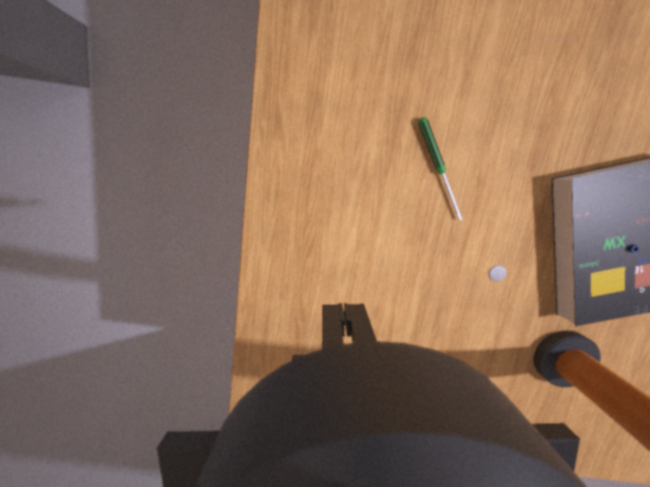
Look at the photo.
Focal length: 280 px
**How far away from the viewer does the coin at pixel <498, 273> sit?
1: 268mm
2: 415mm
3: 173mm**
2

**closest to cam between the screwdriver at pixel <436, 156> and the surface at <38, 435>?
1: the screwdriver at pixel <436, 156>
2: the surface at <38, 435>**
1

**Check if the surface at <3, 329> is closer to camera than the surface at <569, 37>.
1: No
2: Yes**
1

**Give the 3D distance separating the screwdriver at pixel <436, 156> and the coin at pixel <498, 273>.
1: 395mm
2: 197mm
3: 99mm**
2

**camera-to-surface at <76, 395> minus camera-to-book at pixel <602, 242>?
1: 1000mm
2: 1675mm**
1

**Which one is farther, camera-wise: the surface at <167, 72> or the nut at pixel <634, 250>?
1: the nut at pixel <634, 250>
2: the surface at <167, 72>**
2

**Tell me the distance from the viewpoint to the surface at <25, 166>.
1: 1861mm
2: 5039mm
3: 1131mm
4: 3062mm**
3

